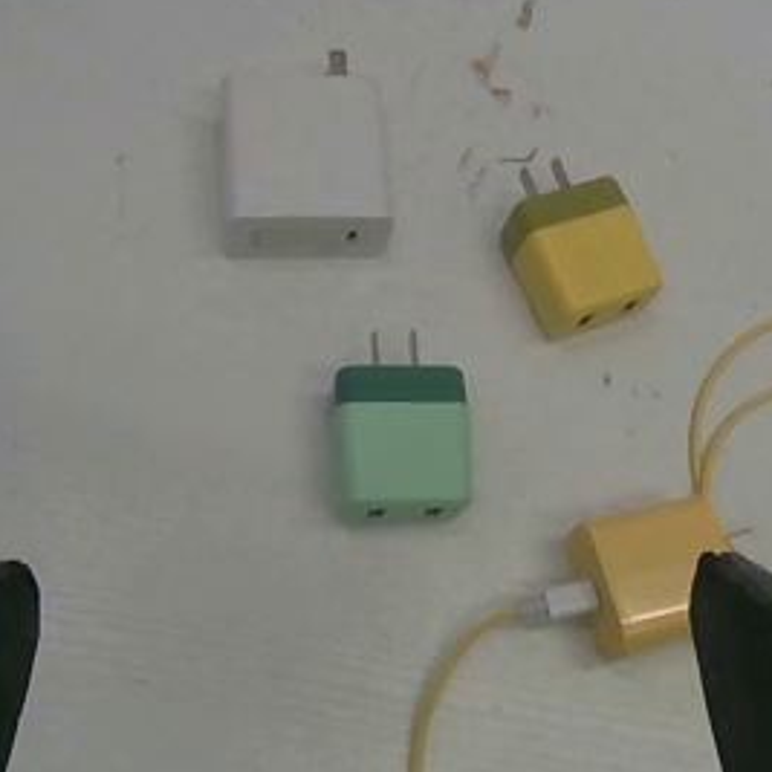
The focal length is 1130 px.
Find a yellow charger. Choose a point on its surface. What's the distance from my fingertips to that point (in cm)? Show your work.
Where the fingertips would meet: pixel (366, 574), depth: about 14.8 cm
Yellow charger: pixel (573, 241), depth: about 37.8 cm
Ahead = object depth - fingertip depth = 37.8 - 14.8 = 23.0 cm
Right of the fingertips: about 5.7 cm
Down from the fingertips: about -7.4 cm
Total distance = sqrt(ahead^2 + right^2 + down^2) = sqrt(23.0^2 + 5.7^2 + (-7.4)^2) = 24.8 cm
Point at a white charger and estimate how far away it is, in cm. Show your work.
Location: (305, 134)
Edges: (307, 76), (307, 255)
Apparent size = 255 - 76 = 179 px
Real size: about 6.2 cm
Distance = focal length * real size / apparent size = 1130 * 6.2 / 179 = 39.1 cm
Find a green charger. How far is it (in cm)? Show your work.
Location: (400, 414)
Edges: (401, 365), (401, 521)
Apparent size = 521 - 365 = 156 px
Real size: about 4.8 cm
Distance = focal length * real size / apparent size = 1130 * 4.8 / 156 = 34.8 cm
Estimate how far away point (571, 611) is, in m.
0.345
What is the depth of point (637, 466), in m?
0.381
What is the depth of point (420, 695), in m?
0.342
